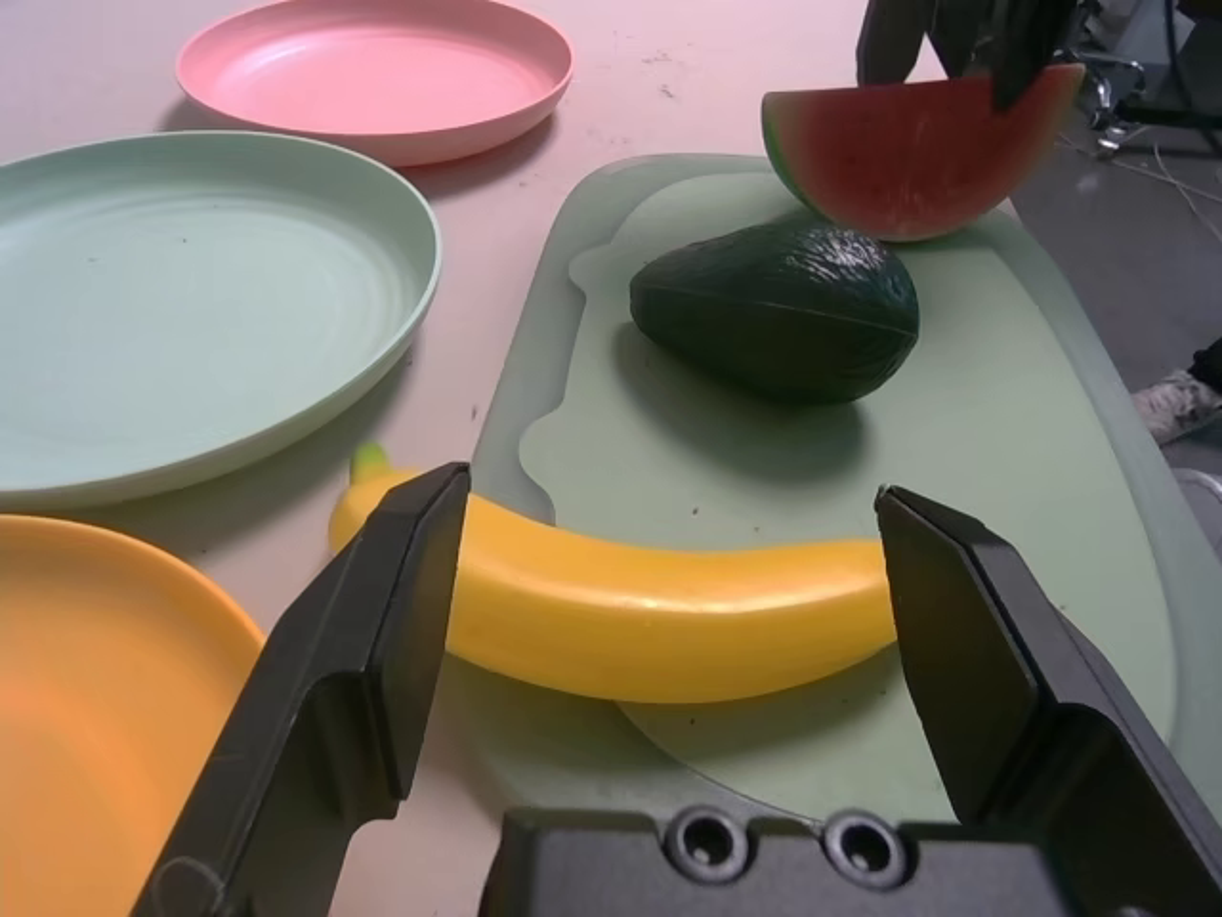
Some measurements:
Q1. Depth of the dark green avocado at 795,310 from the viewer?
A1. About 0.210 m.

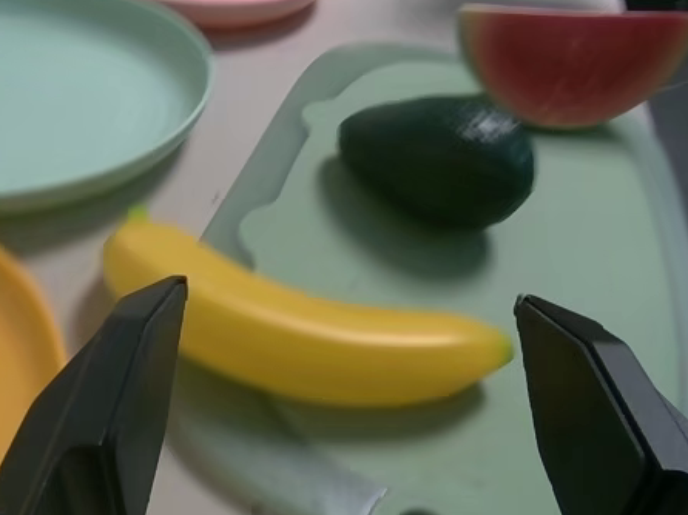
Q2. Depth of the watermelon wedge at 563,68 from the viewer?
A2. About 0.326 m.

